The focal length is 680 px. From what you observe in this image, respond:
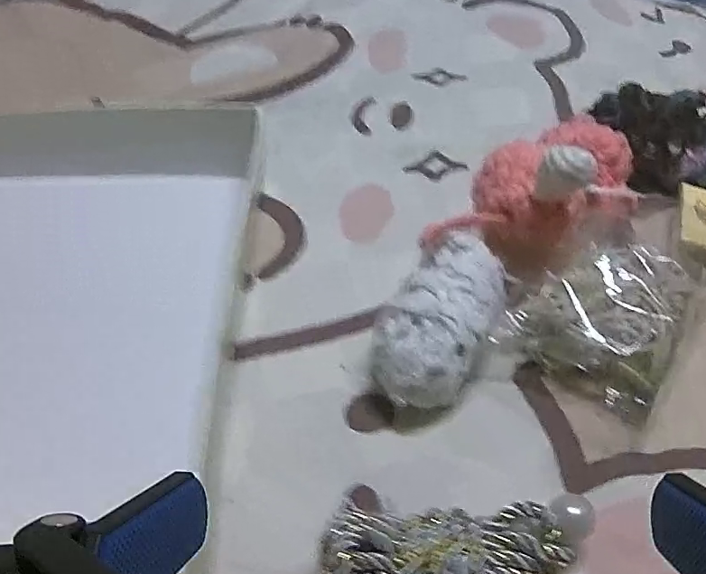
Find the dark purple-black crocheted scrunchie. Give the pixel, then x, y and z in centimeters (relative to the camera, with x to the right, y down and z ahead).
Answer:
(660, 133), at (17.9, -9.3, 36.3)

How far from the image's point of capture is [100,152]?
38.1 centimetres

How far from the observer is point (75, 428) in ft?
0.916

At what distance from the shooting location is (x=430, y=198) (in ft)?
1.211

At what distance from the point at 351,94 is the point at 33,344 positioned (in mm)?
256

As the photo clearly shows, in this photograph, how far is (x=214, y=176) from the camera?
0.391 meters

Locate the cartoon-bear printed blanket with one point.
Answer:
(477, 69)

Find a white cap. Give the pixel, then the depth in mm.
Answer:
(543, 186), 277 mm

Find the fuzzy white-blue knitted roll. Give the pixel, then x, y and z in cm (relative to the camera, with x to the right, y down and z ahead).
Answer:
(435,326), at (3.2, 1.6, 26.4)

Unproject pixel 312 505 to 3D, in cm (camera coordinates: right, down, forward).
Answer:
(-1.7, 8.6, 25.7)

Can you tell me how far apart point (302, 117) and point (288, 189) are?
0.068 metres

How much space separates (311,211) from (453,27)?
8.68 inches

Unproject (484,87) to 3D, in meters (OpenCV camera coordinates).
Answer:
(0.088, -0.138, 0.443)

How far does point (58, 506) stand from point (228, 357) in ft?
0.331

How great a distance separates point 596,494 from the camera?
9.80 inches

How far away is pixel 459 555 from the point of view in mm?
206

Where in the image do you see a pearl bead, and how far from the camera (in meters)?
(572, 516), 0.219 meters

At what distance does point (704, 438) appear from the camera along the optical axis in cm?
26.1

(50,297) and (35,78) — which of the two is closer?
(50,297)

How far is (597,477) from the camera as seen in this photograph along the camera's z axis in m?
0.255

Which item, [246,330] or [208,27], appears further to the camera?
[208,27]

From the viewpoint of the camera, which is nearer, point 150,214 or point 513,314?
point 513,314
